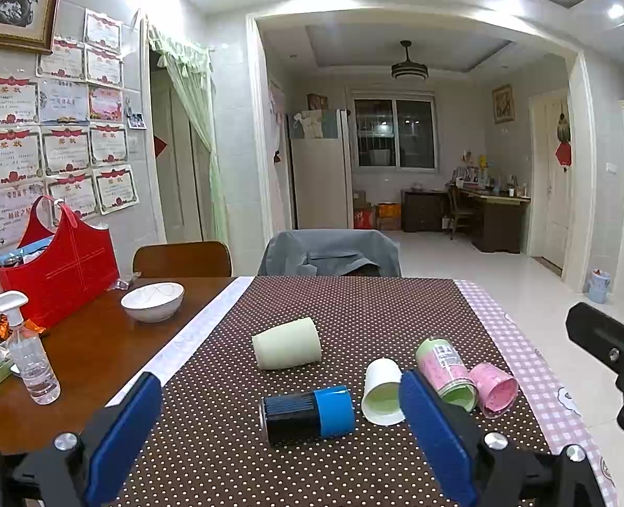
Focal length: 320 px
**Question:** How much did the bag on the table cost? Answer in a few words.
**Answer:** Can't tell from the photo.

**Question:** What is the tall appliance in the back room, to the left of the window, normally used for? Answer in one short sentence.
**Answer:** It is a refrigerator, used for keeping food and drinks cold.

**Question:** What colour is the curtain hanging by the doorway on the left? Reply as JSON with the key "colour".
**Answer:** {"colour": "light green"}

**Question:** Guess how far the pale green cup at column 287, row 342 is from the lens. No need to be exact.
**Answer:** 51 centimeters.

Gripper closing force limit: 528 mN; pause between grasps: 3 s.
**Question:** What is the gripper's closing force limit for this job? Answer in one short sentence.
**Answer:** The closing force limit is 528 mN.

